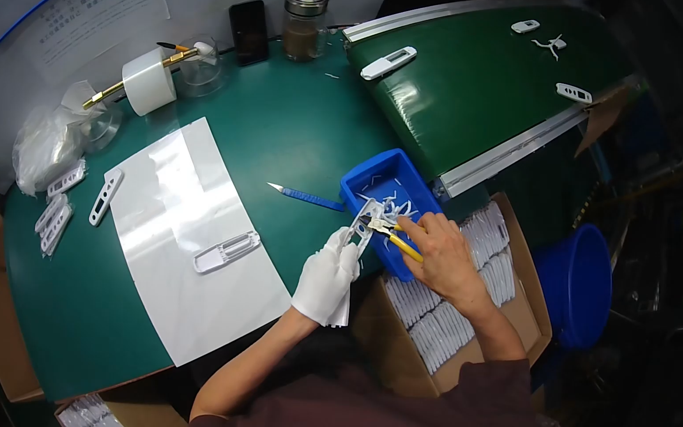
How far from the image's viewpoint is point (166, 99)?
397 mm

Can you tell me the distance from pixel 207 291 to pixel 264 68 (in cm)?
48.7

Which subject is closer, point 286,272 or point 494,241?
point 286,272

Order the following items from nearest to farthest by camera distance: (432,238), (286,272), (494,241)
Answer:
(432,238)
(286,272)
(494,241)

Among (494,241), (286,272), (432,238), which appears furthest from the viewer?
(494,241)

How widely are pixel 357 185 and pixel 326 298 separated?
0.729 feet

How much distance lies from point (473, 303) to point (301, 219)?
30.3 cm

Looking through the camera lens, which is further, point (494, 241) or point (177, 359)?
point (494, 241)

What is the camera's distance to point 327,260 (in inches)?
12.80

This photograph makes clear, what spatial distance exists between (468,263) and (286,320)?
24.3cm

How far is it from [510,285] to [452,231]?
41.7 cm

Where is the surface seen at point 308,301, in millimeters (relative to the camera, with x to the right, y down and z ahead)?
(-39, 104, 309)

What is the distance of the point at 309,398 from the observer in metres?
0.271

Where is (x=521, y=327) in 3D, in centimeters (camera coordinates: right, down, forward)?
(50.3, 31.8, 58.6)

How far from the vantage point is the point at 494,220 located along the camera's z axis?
2.026 feet

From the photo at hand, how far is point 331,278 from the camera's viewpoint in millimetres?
317

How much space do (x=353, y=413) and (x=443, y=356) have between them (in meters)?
0.356

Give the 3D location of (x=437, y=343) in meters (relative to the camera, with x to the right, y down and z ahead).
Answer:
(0.207, 0.278, 0.508)

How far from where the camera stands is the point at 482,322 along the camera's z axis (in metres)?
0.307

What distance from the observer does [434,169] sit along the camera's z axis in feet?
1.434

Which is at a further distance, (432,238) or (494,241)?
(494,241)

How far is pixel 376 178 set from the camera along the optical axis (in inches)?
20.04

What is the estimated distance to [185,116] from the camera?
45.9cm
